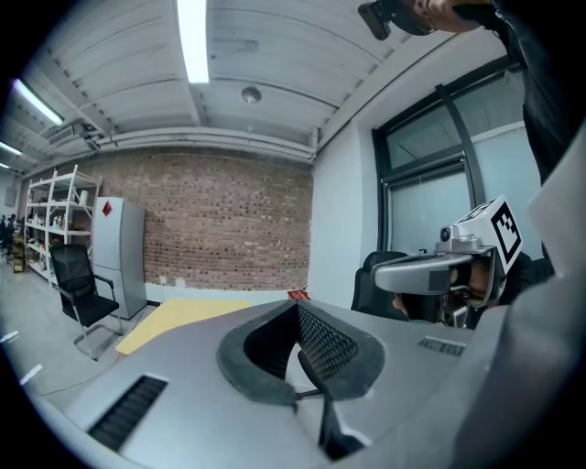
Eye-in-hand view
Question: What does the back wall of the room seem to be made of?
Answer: The back wall seems to be made of bricks.

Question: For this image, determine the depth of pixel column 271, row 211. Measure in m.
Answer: Around 2.08 meters.

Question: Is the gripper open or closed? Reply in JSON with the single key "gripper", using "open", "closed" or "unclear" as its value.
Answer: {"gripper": "unclear"}

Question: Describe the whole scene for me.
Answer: This is a wide fisheye view of an indoor workspace, with part of a grey gripper device filling the foreground. Behind it are a yellow surface, black chairs, a tall pale cabinet or fridge and white shelves holding various items. On the right, near a dark-framed window, there is another device with a black-and-white square marker, and part of a person in dark clothing is visible.

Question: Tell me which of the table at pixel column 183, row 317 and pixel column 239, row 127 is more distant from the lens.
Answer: Pixel column 239, row 127.

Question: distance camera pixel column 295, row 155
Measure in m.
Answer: Around 1.98 meters.

